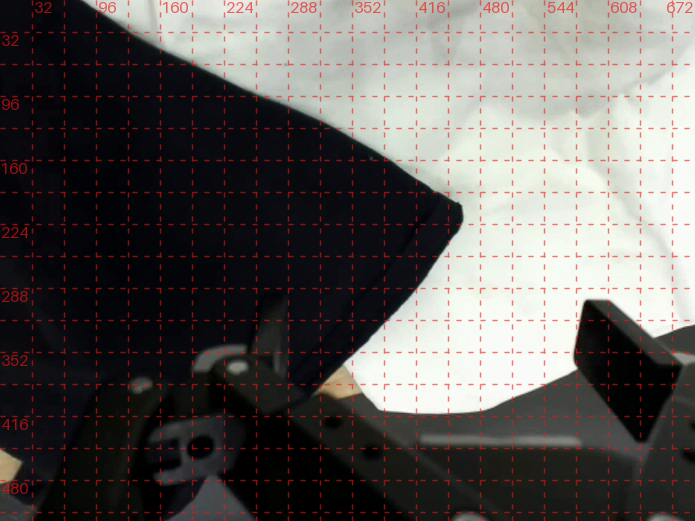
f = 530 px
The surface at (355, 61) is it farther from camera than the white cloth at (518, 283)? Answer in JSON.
{"value": false}
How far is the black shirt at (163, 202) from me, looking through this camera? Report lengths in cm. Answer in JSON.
{"value_cm": 22.8}
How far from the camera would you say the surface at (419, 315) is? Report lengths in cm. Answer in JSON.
{"value_cm": 30.5}
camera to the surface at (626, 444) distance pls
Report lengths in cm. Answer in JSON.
{"value_cm": 41.2}
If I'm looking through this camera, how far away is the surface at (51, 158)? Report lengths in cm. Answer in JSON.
{"value_cm": 21.5}
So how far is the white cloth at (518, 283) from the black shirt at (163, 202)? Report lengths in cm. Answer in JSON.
{"value_cm": 19.6}
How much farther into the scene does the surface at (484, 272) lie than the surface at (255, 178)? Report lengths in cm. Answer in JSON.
{"value_cm": 6.5}
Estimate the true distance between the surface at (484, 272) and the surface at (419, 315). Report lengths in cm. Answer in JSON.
{"value_cm": 4.4}
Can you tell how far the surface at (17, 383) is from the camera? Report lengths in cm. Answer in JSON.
{"value_cm": 27.1}
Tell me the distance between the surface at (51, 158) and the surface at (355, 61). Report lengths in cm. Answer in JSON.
{"value_cm": 13.0}
